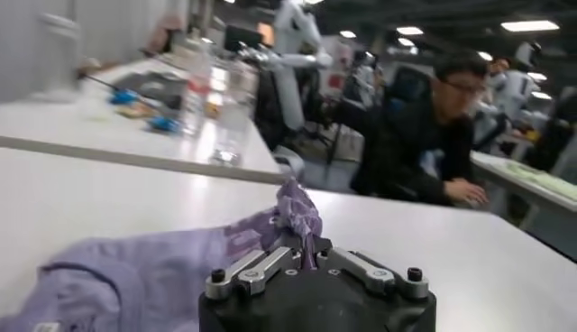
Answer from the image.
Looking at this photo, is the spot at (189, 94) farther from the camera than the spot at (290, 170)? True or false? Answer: False.
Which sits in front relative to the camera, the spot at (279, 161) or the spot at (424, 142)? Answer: The spot at (424, 142).
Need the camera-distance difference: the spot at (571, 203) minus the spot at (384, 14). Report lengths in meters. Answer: -4.89 meters.
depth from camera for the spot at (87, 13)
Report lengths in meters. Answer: 2.63 meters.
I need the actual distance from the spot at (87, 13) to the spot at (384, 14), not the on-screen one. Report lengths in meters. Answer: 5.38 meters.
